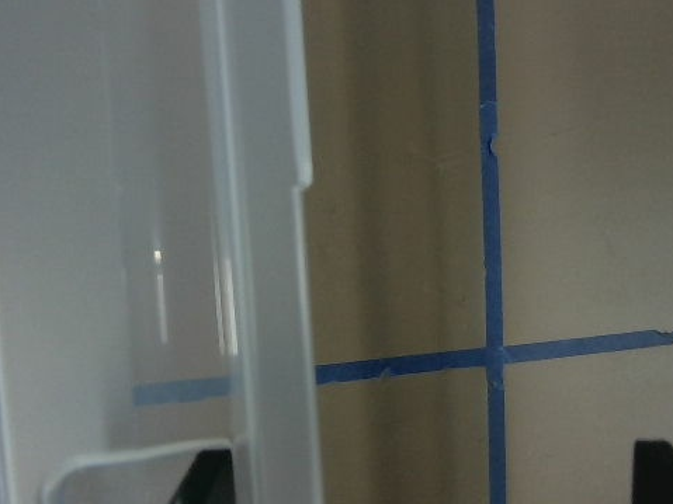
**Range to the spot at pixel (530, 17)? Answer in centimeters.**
33.6 cm

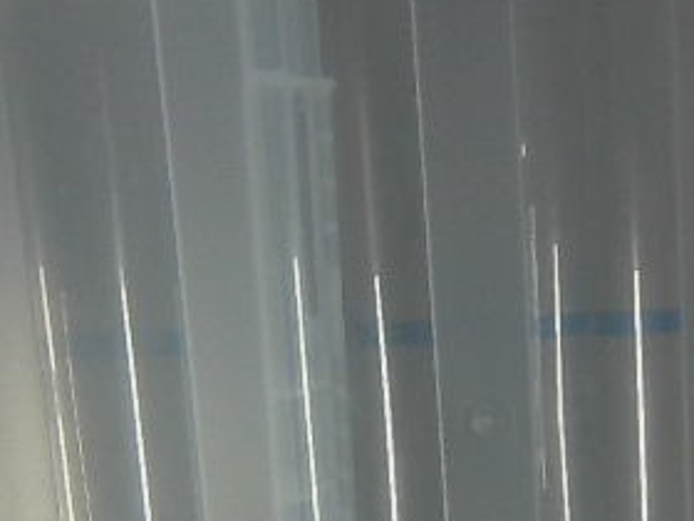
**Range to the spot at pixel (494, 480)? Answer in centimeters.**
39.1 cm

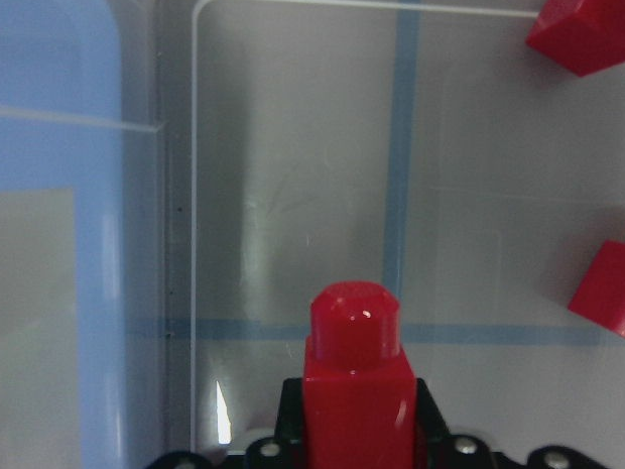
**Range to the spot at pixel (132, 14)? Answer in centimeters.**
18.9 cm

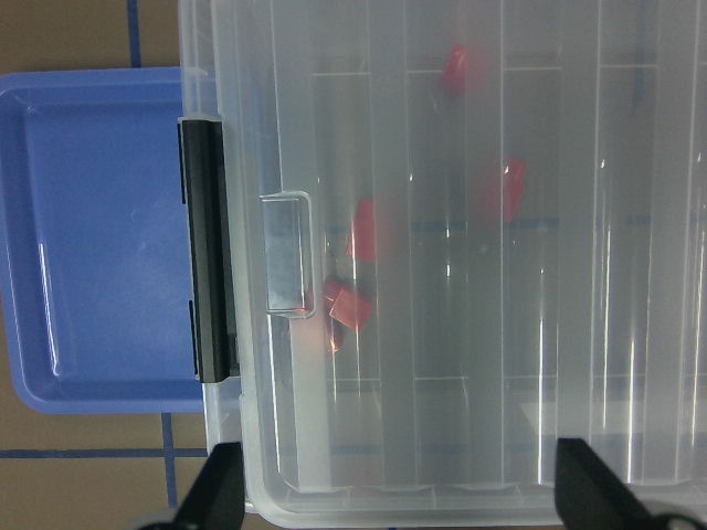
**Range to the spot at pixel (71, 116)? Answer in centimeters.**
50.0 cm

